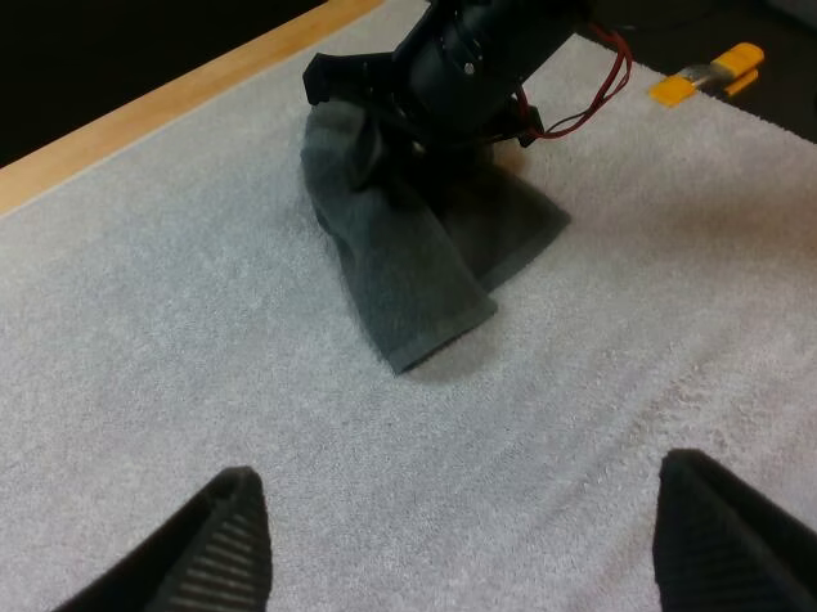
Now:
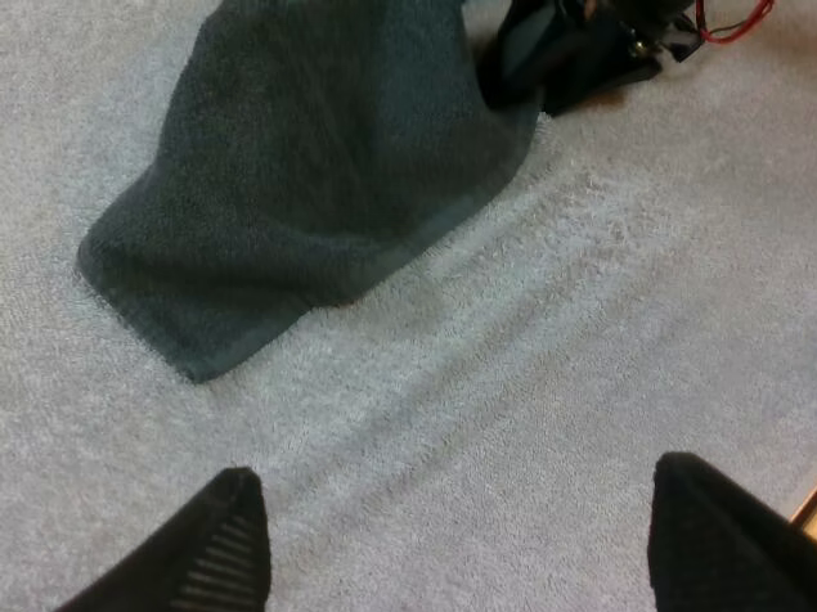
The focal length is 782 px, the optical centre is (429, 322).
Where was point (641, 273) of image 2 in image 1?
[753, 478]
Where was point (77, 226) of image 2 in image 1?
hidden
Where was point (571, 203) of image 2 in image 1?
[669, 418]
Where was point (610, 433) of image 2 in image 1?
out of view
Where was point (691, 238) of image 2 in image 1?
[797, 434]
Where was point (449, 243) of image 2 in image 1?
[557, 476]
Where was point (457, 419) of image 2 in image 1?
out of view
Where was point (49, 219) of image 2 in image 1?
hidden
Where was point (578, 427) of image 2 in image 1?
out of view
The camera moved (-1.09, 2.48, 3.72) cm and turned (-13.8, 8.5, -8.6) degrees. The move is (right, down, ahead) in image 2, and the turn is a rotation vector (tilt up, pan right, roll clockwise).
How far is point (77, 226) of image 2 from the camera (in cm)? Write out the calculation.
Same point in image 1: hidden, so can't triangulate
Depth by eye ≈ 37.8 cm
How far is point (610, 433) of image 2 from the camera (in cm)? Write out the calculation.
Same point in image 1: out of view, so can't triangulate
Depth by eye ≈ 39.5 cm
